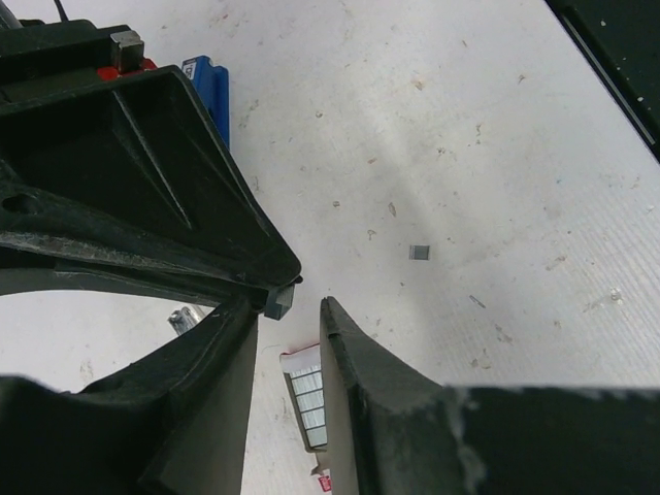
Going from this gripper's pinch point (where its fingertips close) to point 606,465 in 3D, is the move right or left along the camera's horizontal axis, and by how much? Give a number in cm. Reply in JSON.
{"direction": "right", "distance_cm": 3.4}

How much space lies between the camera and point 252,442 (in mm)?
353

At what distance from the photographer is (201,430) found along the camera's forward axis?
7.3cm

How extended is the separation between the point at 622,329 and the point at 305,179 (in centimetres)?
23.9

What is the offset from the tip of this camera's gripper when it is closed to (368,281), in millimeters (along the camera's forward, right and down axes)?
(189, 44, 6)

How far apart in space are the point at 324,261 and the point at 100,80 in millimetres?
234

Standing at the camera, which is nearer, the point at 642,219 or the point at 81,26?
the point at 81,26

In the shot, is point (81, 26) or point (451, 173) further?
point (451, 173)

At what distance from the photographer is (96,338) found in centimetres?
42.3

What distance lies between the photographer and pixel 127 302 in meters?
0.415

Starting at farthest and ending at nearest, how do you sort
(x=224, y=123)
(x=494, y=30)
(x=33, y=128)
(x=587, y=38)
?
1. (x=224, y=123)
2. (x=494, y=30)
3. (x=587, y=38)
4. (x=33, y=128)

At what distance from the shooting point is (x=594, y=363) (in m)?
0.282

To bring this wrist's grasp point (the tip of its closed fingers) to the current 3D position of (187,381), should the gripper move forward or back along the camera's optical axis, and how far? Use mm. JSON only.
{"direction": "back", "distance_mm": 73}

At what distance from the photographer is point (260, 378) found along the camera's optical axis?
1.172ft

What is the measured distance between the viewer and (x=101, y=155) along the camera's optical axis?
13.3 centimetres

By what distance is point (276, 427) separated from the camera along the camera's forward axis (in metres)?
0.347

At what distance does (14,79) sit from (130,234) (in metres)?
0.058

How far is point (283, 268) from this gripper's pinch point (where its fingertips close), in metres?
0.013

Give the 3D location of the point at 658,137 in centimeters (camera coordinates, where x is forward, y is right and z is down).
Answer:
(28.7, 20.2, -6.8)

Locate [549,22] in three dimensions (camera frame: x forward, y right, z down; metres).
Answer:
(0.317, 0.150, -0.155)

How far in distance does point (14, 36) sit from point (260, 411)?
0.304 meters

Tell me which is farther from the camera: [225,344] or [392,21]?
[392,21]

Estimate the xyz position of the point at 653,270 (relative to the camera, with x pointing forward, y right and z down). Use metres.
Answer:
(0.278, 0.193, 0.014)

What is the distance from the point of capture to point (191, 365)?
84mm

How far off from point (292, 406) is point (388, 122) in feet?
0.763

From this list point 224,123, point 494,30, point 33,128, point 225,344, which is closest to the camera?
point 225,344

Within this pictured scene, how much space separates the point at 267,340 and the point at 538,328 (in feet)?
0.648
